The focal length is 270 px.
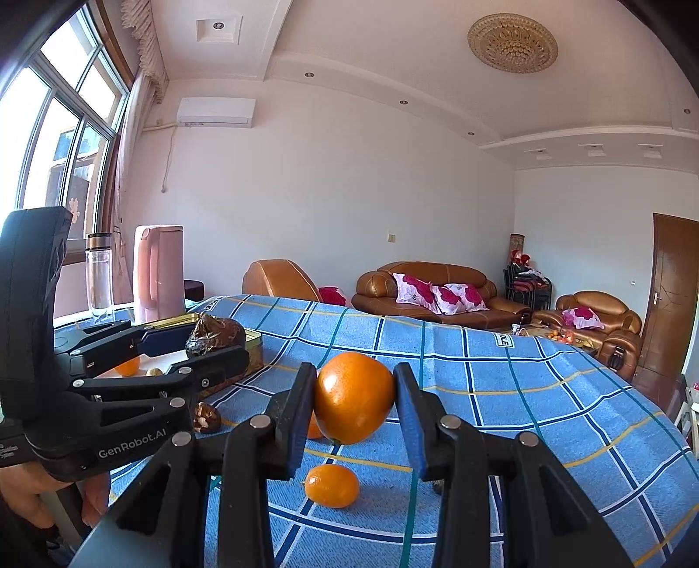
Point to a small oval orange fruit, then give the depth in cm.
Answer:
(331, 484), 15.7 cm

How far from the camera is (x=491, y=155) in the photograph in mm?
3458

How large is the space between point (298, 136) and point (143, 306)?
8.486ft

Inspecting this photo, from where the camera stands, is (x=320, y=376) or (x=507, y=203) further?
(x=507, y=203)

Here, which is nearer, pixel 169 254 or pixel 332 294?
pixel 169 254

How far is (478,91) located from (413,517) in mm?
3381

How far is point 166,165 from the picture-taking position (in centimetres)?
188.1

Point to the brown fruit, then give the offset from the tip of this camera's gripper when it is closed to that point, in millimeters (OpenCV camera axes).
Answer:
(213, 336), offset (-88, -14, 22)

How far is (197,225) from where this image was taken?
217.2 cm

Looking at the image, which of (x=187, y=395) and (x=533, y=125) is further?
(x=533, y=125)

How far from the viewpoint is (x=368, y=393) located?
0.324 ft

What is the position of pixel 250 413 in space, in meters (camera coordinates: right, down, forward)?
(-0.116, 0.128, 0.271)

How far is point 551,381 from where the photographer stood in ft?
1.033

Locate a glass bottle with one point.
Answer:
(99, 275)

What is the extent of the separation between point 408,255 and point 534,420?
9.898ft

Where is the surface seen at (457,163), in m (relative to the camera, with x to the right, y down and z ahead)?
(1.471, -1.937, 3.217)

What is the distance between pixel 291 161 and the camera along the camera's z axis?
7.871ft

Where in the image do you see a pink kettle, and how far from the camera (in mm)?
(157, 270), 451 mm

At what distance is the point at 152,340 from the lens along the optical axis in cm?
14.1

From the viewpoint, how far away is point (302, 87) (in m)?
2.198

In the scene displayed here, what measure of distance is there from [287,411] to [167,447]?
1.64 inches
